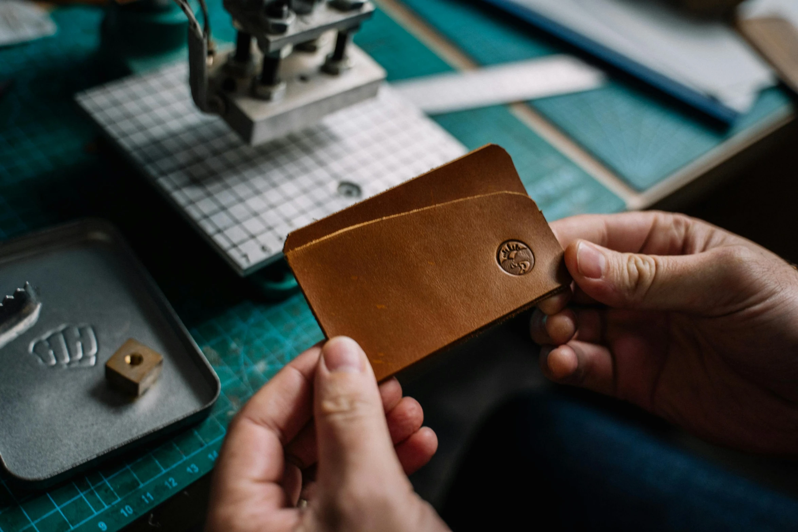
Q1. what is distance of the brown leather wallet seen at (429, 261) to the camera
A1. 11.7 in

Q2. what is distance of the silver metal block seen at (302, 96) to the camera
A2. 13.8 in

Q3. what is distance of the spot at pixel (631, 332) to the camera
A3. 15.5 in

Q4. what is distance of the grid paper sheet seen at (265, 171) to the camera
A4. 14.6 in

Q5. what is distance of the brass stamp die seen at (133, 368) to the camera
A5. 11.8 in

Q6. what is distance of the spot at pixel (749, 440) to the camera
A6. 15.4 in

